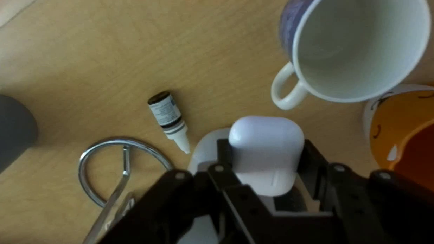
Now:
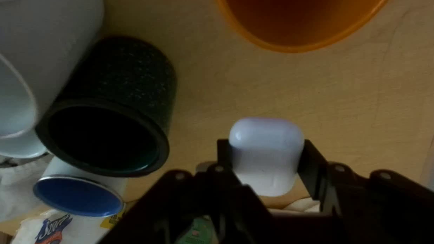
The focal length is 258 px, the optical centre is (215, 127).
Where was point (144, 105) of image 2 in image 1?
hidden
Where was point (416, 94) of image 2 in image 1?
out of view
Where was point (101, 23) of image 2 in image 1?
hidden
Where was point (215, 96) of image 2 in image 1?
hidden
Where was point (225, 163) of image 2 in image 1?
on the gripper
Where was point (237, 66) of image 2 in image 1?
hidden
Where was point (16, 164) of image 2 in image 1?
out of view
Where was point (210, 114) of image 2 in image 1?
hidden
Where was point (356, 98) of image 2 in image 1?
out of view
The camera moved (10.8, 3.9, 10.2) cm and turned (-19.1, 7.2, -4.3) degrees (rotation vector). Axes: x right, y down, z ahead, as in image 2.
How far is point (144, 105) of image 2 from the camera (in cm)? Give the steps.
In image 1: hidden, so can't triangulate
Depth ≈ 18.8 cm
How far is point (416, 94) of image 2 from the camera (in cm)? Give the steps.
In image 1: out of view, so can't triangulate
Depth ≈ 27.4 cm
